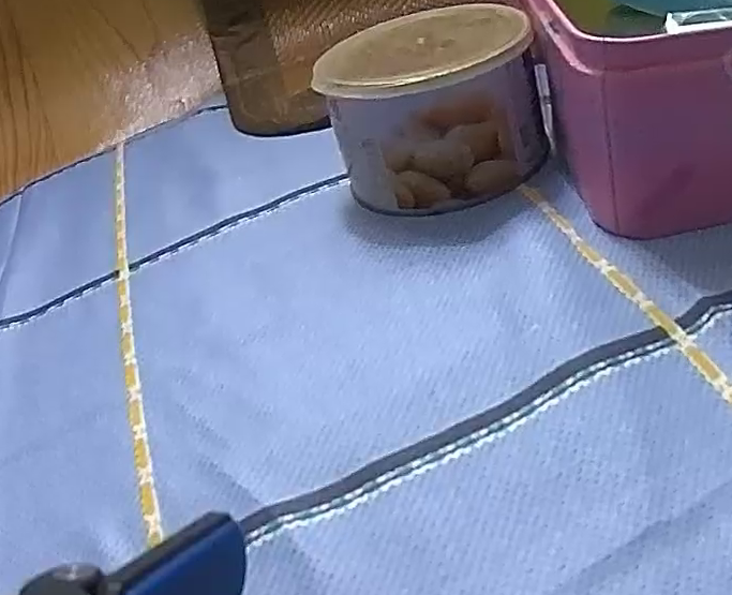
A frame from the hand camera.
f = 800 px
Going straight from the round snack can at x=433, y=124 to pixel x=356, y=564 covers 15 cm.
Of the round snack can at x=433, y=124 and pixel x=160, y=223, the one in front from the camera's view is the round snack can at x=433, y=124.
Along the camera's viewing axis, the blue tablecloth at x=487, y=371 is 21 cm out.
Along the camera's viewing axis, pixel x=568, y=94 is 24 cm out.
Between pixel x=368, y=202 and pixel x=255, y=97, the nearer to the camera turns out to be pixel x=368, y=202.
The picture puts pixel x=103, y=506 at a depth of 22 cm.
Pixel x=287, y=517 lies at roughly 19 cm from the camera.
The segment joining pixel x=287, y=517 and the blue tablecloth at x=487, y=371 has a length of 7 cm.
